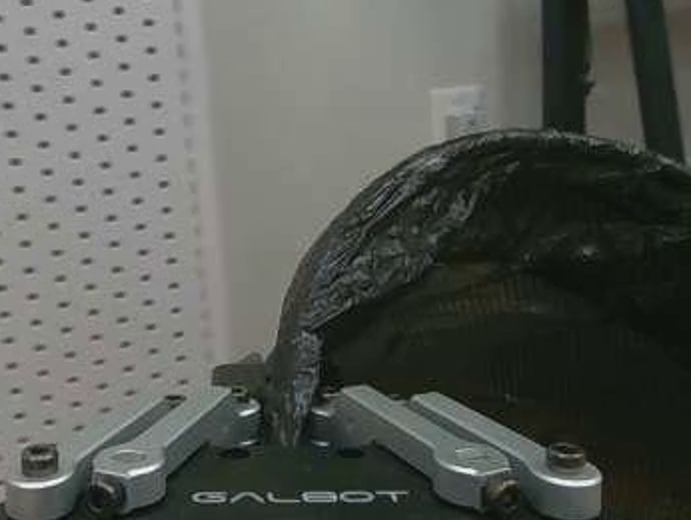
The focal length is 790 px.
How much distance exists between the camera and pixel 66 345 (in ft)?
1.51

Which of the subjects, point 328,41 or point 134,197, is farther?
point 328,41

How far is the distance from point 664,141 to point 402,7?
1.242 ft

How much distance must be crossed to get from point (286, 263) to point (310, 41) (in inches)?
12.03

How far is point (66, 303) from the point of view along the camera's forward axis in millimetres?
454

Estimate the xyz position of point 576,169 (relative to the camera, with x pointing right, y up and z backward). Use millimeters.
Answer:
(74, 30, -267)

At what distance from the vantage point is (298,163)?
1079 millimetres

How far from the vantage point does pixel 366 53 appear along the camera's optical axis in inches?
42.59

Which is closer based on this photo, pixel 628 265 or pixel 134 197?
pixel 628 265

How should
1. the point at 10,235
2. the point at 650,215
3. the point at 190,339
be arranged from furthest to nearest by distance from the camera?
the point at 190,339, the point at 10,235, the point at 650,215

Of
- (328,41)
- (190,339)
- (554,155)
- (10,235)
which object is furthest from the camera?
(328,41)

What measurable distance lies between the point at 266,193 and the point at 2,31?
67.3 centimetres

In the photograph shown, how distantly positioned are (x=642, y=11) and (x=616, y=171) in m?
0.76

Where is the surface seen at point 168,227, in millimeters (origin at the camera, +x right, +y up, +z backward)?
(-108, 20, -472)

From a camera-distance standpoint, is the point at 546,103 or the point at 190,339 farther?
the point at 546,103

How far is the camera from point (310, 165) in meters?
1.09

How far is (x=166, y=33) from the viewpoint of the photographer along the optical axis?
444mm

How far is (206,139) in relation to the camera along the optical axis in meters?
0.49

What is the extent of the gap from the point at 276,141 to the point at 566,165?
0.82 m

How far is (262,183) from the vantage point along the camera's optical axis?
1.06m

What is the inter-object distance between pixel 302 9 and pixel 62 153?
0.66m

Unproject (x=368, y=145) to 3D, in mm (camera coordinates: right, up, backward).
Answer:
(30, 162, -1117)

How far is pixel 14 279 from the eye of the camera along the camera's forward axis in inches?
17.17
